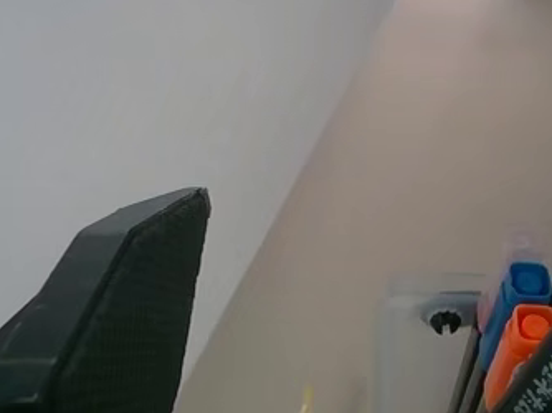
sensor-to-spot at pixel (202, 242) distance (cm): 10.2
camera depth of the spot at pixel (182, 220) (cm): 9.2
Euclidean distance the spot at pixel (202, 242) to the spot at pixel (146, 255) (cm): 2.2
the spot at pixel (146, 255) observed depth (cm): 8.0
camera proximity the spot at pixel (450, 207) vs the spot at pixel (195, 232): spot at pixel (195, 232)
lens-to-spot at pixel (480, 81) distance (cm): 33.4
